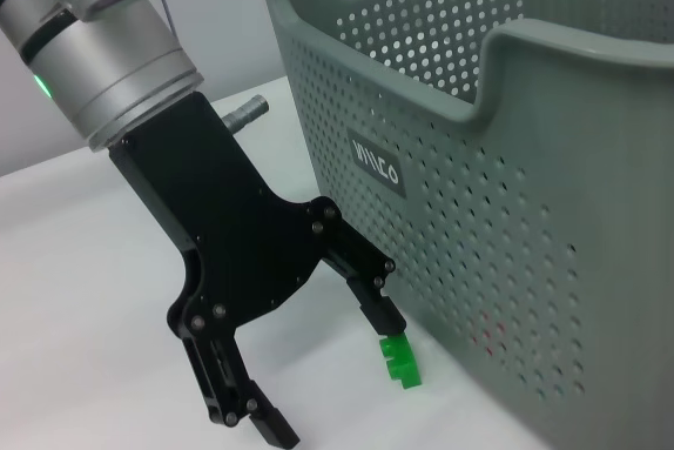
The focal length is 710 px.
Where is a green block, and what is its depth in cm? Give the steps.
Pixel: (400, 360)
Edge pixels: (393, 337), (409, 388)
Size in the image = sqrt((409 - 393)^2 + (388 - 337)^2) = 53 px
True size ≈ 2.5 cm
Distance from the camera = focal length * true size / size in the image = 710 * 2.5 / 53 = 33.5 cm
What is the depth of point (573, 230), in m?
0.217
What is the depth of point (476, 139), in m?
0.242
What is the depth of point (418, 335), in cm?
37.5
